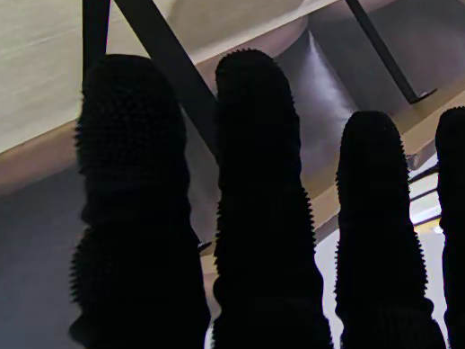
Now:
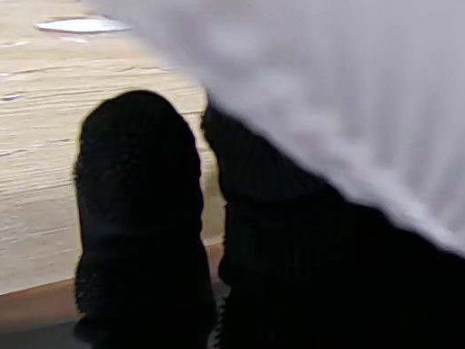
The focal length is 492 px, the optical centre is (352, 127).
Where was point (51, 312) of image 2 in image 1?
[37, 171]
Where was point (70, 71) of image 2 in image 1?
out of view
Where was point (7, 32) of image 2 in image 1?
out of view
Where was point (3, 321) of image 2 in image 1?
out of view
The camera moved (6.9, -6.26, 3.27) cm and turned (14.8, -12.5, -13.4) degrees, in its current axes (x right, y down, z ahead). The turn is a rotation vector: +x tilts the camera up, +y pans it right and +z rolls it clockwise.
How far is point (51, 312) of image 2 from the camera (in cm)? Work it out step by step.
In image 1: (37, 171)
Lens distortion: small
Without the rotation = (37, 171) rotated by (-14.8, 12.5, 13.4) degrees = (147, 233)
Disparity in x = 147 - 51 = 96 px
Pixels from centre = 147 - 352 = -205 px
Depth = (focal length * move right - pixels from centre * move ahead) / disparity = (492 * 6.9 - (-205) * 3.27) / 96 = (3394.8 - (-670.35)) / 96 = 4065.15 / 96 = 42.3 cm
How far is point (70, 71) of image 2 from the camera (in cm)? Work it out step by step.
In image 1: out of view, so can't triangulate
Depth ≈ 13.9 cm
